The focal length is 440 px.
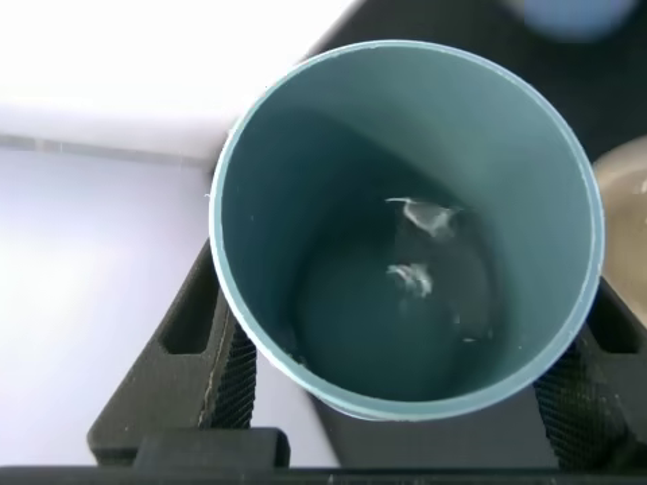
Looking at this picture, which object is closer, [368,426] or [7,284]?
[7,284]

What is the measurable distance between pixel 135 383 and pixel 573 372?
8.4 cm

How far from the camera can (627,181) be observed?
0.542 feet

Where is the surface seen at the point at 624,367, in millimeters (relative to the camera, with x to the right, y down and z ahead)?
(56, 23, 77)

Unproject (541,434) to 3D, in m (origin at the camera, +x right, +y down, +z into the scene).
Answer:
(0.146, 0.128, 0.283)

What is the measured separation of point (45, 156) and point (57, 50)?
0.331ft

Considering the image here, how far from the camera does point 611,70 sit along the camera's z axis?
0.823 ft

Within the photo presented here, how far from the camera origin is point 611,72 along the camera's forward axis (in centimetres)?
25.1

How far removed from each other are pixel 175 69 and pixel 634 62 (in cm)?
33.9

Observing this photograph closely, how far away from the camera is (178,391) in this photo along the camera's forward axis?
7.8cm

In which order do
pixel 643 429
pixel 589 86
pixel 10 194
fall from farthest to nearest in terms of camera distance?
pixel 10 194 → pixel 589 86 → pixel 643 429

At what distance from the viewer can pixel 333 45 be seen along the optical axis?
0.385 meters

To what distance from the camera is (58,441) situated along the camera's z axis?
29.5 centimetres

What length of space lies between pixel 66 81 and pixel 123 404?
35.2 centimetres

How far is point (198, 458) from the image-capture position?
0.213 ft

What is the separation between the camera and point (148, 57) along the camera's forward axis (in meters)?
0.359

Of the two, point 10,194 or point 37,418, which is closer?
point 37,418
